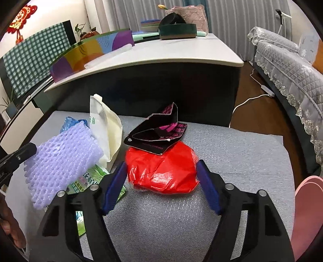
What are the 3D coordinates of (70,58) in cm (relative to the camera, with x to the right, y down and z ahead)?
(-22.1, -18.0, 19.9)

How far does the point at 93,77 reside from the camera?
17.8 centimetres

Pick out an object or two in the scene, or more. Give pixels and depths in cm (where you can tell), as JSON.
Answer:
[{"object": "pink bin", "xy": [309, 218]}, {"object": "green wrapper", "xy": [93, 181]}, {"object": "red plastic bag", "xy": [162, 171], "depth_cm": 11.2}]

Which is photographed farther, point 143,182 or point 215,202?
point 143,182

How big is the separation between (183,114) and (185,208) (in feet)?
0.41

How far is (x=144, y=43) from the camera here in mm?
347

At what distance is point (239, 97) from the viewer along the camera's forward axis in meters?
0.72

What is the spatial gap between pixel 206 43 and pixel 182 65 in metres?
0.16

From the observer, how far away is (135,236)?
92 mm

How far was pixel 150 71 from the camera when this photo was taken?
0.471 feet

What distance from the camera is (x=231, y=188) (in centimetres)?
7.0

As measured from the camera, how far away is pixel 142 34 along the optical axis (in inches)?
18.44

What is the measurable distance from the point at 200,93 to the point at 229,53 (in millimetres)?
79

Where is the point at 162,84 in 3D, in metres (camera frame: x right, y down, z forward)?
(0.000, -0.062, 0.154)

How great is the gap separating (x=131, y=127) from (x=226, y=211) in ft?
0.58

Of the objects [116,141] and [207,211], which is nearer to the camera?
[207,211]

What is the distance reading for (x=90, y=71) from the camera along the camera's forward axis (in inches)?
7.03

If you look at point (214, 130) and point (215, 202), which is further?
point (214, 130)
